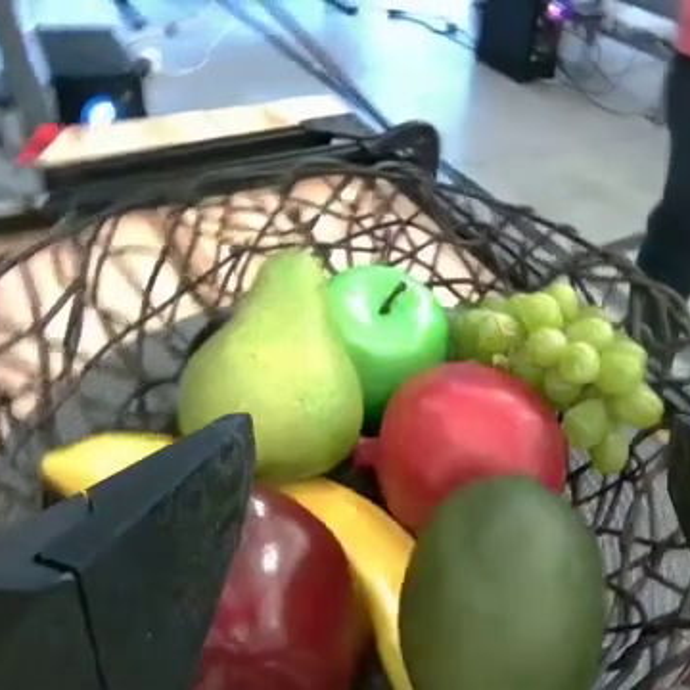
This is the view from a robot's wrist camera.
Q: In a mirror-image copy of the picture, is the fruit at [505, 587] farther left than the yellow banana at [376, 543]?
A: yes
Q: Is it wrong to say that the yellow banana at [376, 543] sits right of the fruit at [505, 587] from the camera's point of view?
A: yes
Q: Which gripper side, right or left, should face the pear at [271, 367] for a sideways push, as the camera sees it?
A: left
